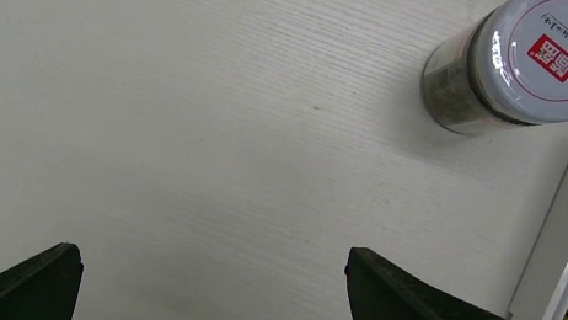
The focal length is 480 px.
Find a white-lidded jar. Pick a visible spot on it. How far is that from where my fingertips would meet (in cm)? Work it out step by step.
Where the fingertips would meet: pixel (210, 257), depth ≈ 14.9 cm
White-lidded jar: pixel (545, 59), depth ≈ 20.7 cm
Ahead = object depth - fingertip depth = 20.7 - 14.9 = 5.8 cm
Right of the fingertips ≈ 14.3 cm
Down from the fingertips ≈ -7.9 cm
Distance = √(ahead² + right² + down²) = √(5.8² + 14.3² + (-7.9)²) = 17.3 cm
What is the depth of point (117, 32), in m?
0.317
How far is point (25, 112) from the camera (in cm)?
32.7
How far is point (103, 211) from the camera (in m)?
0.328
